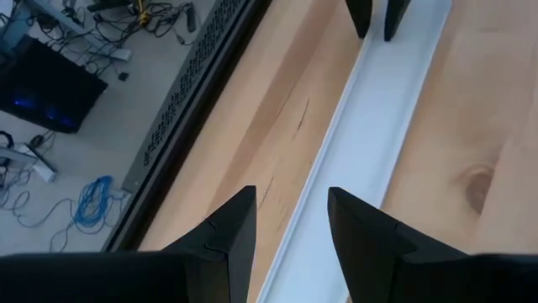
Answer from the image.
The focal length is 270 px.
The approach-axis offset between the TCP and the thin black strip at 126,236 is 10.7 cm.
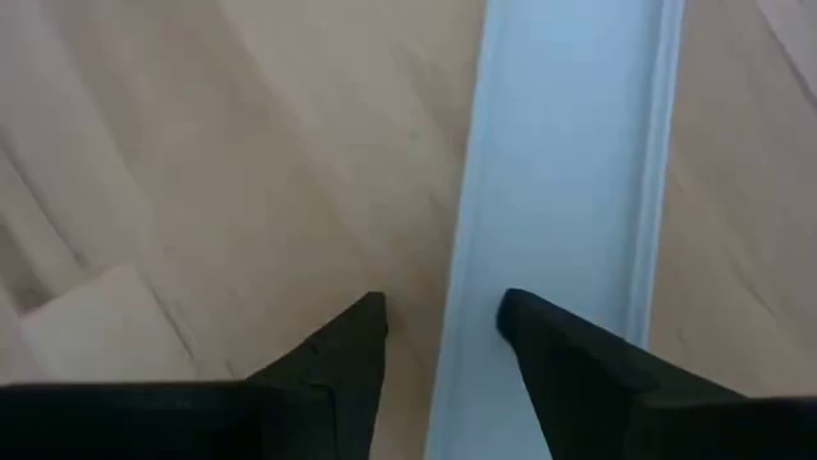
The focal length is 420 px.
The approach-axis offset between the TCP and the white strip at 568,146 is 2.1 cm.
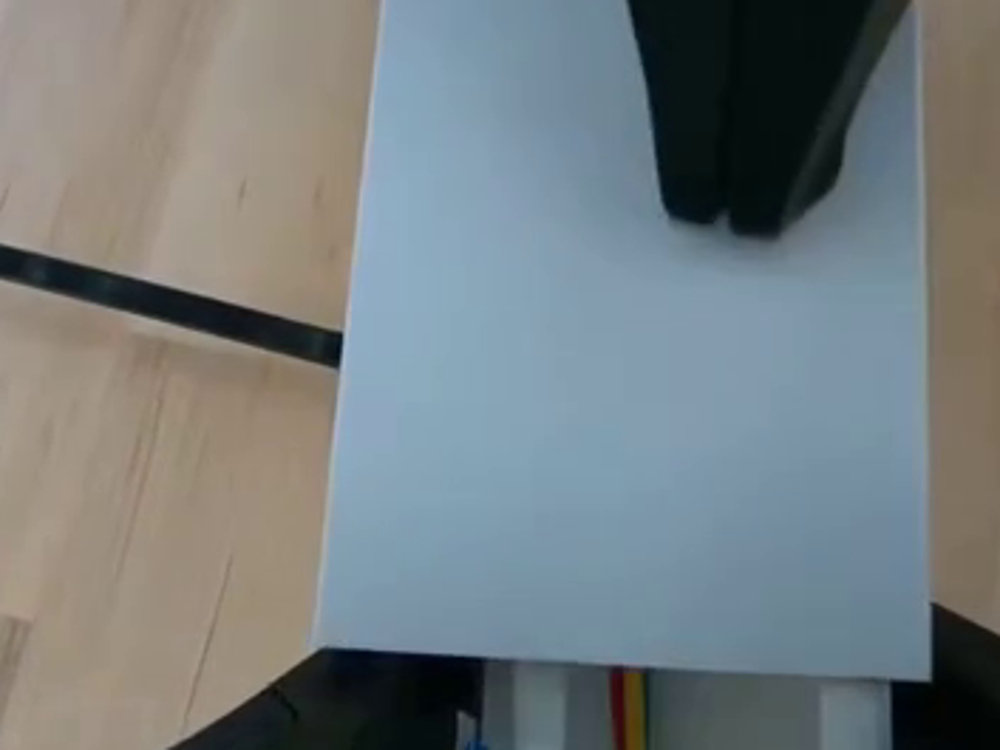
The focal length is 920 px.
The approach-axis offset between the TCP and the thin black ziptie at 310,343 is 2.0 cm.
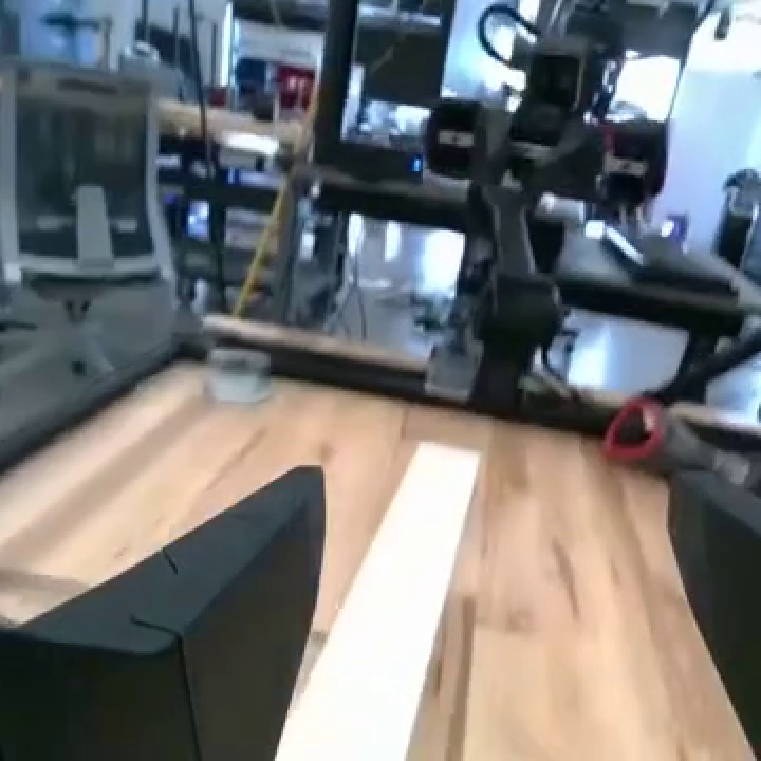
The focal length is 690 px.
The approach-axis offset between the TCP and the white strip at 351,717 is 14.0 cm.
